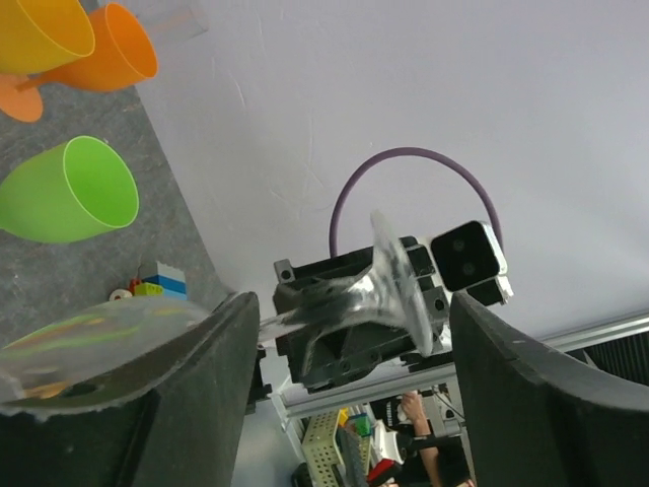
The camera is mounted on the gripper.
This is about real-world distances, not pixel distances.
[INFO] pixel <498, 289> ↔ pixel <553, 425> distance: 24cm.
[INFO] distance camera to pixel <498, 289>: 29cm.
[INFO] pixel <553, 425> depth estimate: 7cm.
[INFO] lens-to-pixel <20, 83> distance: 56cm.
[INFO] closer: pixel <443, 371> or pixel <68, 172>: Pixel <68, 172>.
[INFO] Euclidean distance pixel <68, 172> to pixel <97, 266>: 21cm.
[INFO] depth at pixel <144, 163>: 76cm.
[INFO] pixel <97, 266> distance from lens: 59cm.
